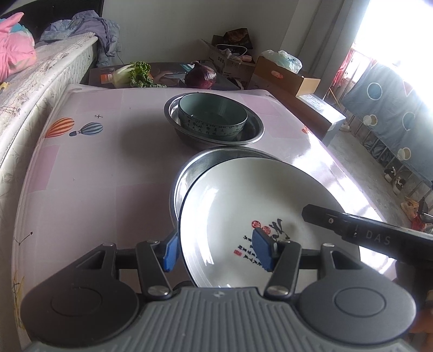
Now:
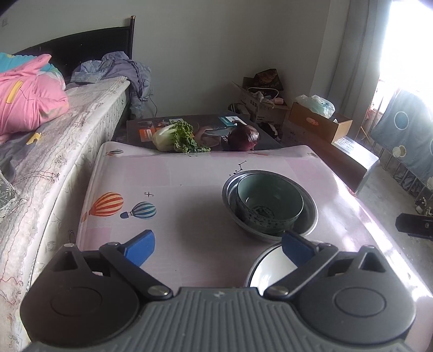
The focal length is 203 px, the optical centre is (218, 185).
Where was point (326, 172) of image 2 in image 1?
[284, 111]
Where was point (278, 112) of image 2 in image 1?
[246, 69]
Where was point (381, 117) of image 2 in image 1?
[354, 86]
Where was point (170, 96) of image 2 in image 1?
[138, 53]
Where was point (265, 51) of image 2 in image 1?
[238, 11]
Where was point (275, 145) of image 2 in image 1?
[235, 88]
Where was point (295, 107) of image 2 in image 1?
[260, 61]
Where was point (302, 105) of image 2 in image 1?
[268, 59]
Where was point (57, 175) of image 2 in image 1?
[18, 110]
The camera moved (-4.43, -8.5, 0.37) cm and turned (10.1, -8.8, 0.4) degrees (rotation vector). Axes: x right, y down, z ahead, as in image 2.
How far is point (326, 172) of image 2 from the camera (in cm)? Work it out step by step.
Same point in image 1: (284, 111)
Lens distortion: too large to triangulate
Depth ≈ 53.4 cm
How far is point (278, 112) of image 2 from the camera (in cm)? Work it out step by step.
Same point in image 1: (246, 69)
Lens distortion: too large to triangulate
Depth ≈ 153.7 cm
